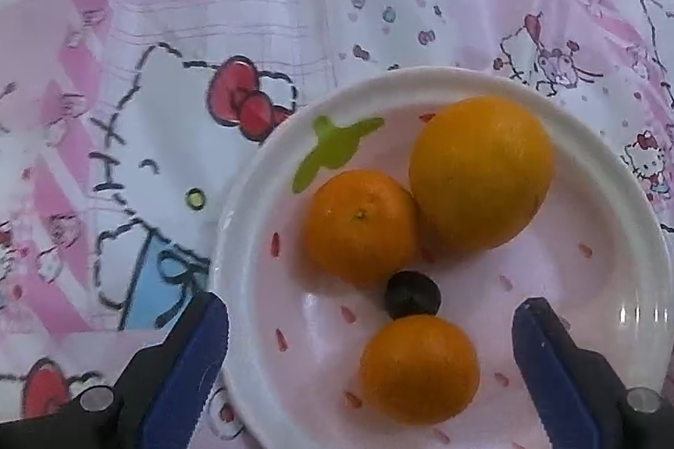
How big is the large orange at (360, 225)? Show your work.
Physical span ≈ 4.5 cm
Opposite edges: (360, 169), (360, 286)
Apparent span = 286 - 169 = 117 px
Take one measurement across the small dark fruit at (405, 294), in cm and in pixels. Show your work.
Physical span ≈ 2.2 cm
Opposite edges: (384, 294), (440, 294)
Apparent span = 440 - 384 = 56 px
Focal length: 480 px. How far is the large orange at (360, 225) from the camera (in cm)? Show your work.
Distance = focal length · physical span / apparent span = 480 · 4.5 / 117 = 18.5 cm
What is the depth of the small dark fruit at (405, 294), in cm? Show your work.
Distance = focal length · physical span / apparent span = 480 · 2.2 / 56 = 18.9 cm
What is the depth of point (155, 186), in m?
0.188
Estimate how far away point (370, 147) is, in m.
0.214
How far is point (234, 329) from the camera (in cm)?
16.3
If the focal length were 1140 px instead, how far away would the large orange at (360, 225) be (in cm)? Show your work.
Distance = focal length · physical span / apparent span = 1140 · 4.5 / 117 = 43.8 cm
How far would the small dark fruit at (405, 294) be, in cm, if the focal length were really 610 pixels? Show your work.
Distance = focal length · physical span / apparent span = 610 · 2.2 / 56 = 24.0 cm
